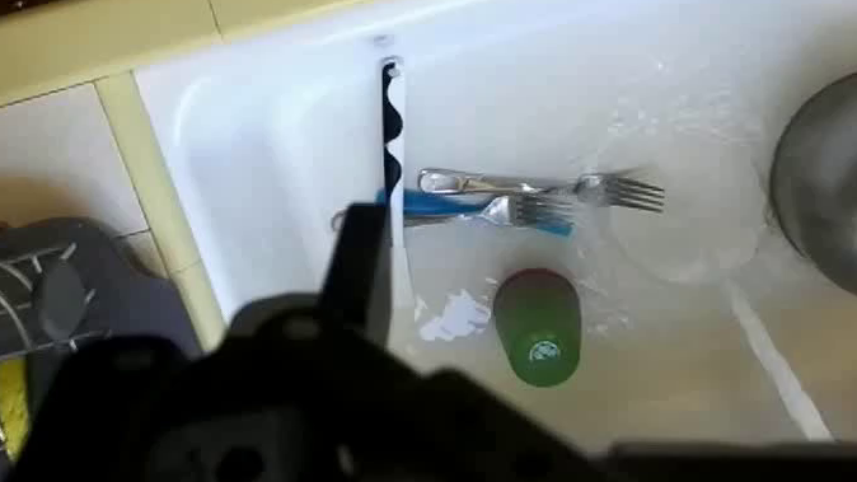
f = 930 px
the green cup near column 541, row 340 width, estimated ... 7.6 centimetres.
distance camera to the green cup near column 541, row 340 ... 74.0 centimetres.
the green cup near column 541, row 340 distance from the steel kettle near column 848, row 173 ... 27.9 centimetres.
